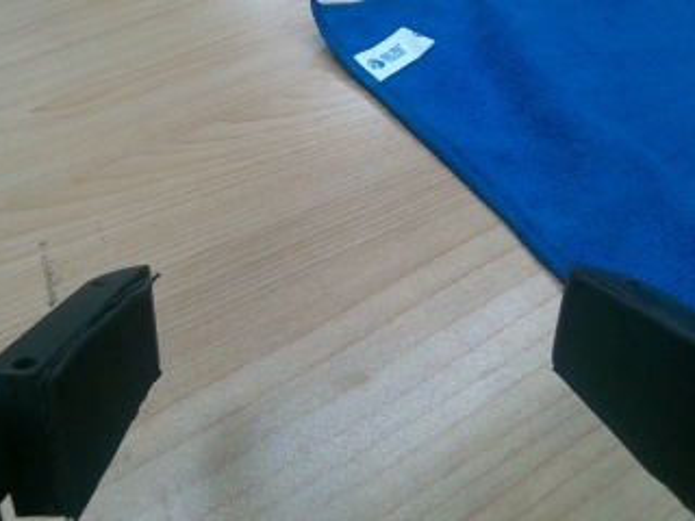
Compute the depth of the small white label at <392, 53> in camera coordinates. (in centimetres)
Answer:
Estimated at 21.8 cm.
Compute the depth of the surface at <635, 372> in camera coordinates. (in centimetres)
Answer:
Estimated at 8.1 cm.
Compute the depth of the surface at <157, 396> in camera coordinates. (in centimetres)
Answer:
Estimated at 13.2 cm.
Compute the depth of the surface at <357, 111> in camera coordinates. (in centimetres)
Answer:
Estimated at 20.0 cm.
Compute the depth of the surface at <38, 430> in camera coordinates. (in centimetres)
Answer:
Estimated at 5.9 cm.
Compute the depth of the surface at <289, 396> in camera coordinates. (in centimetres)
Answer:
Estimated at 13.3 cm.
